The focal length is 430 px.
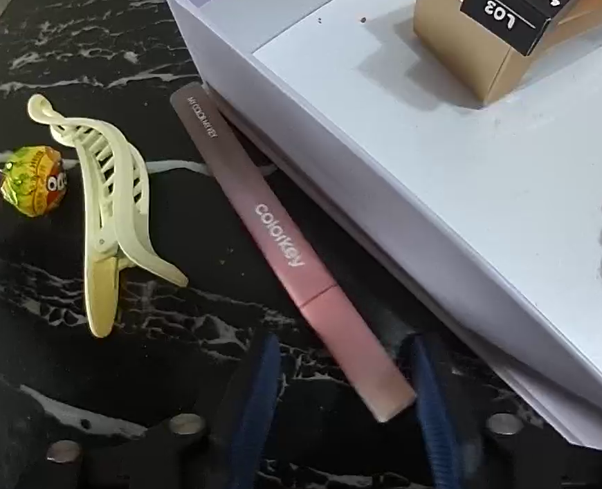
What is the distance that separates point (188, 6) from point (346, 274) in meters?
0.09

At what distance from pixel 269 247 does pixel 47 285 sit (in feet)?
0.30

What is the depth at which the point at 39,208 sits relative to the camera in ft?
0.46

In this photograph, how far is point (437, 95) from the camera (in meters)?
0.14

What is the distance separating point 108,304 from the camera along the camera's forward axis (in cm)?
13.1

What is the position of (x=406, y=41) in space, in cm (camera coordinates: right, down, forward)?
(4.1, -8.1, 15.3)

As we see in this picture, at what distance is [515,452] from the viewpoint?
6.5 cm

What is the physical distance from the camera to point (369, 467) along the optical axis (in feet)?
0.38

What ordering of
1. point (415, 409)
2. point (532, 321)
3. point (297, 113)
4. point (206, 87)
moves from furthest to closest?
point (206, 87), point (415, 409), point (297, 113), point (532, 321)

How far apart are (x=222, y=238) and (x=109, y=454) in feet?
0.27

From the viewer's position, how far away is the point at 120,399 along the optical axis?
129 mm

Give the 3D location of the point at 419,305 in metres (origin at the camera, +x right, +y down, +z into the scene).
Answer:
(0.037, 0.019, 0.129)

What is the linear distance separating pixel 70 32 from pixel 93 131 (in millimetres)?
96

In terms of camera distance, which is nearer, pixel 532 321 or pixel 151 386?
pixel 532 321

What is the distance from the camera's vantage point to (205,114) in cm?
15.0

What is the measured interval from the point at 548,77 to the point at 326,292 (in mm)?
126

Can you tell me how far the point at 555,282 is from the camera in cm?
12.2

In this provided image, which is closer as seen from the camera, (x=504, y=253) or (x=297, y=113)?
(x=297, y=113)

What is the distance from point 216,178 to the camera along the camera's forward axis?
0.14 m

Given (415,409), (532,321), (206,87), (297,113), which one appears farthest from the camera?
(206,87)

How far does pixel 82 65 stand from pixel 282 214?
0.436 ft

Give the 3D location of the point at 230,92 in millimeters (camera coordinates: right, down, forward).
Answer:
(-23, -47, 127)
